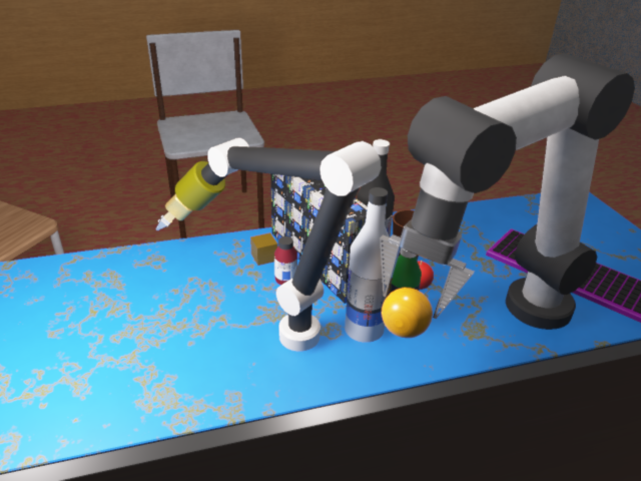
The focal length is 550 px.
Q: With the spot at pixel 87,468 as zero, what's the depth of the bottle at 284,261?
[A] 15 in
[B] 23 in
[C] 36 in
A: B
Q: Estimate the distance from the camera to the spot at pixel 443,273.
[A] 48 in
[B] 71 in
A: A
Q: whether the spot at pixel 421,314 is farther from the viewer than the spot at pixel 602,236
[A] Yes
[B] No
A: B
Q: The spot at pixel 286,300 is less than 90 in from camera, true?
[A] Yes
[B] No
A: A
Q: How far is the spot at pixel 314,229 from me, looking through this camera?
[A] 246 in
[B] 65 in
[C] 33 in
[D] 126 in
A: C
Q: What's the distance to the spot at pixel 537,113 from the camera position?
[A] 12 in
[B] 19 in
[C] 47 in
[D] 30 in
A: D
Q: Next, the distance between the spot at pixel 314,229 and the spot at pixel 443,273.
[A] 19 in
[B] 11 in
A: A
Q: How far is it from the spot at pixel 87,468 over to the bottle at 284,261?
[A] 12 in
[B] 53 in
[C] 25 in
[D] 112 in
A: C
